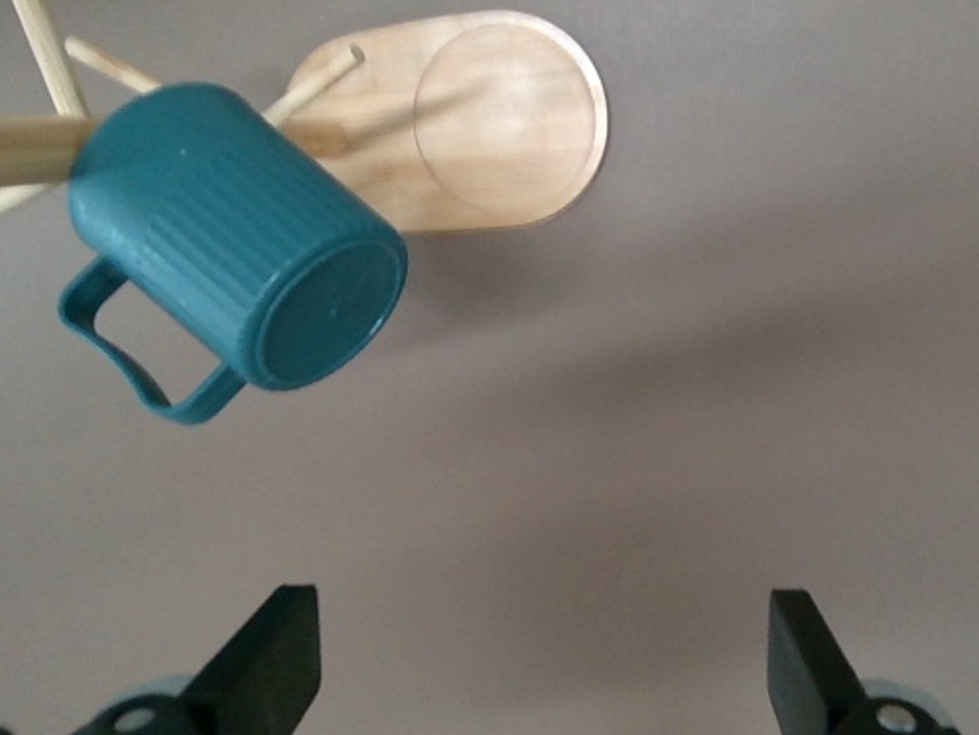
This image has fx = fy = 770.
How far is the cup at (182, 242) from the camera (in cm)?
27.2
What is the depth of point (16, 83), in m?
0.520
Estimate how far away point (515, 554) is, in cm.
58.1
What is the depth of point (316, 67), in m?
0.500
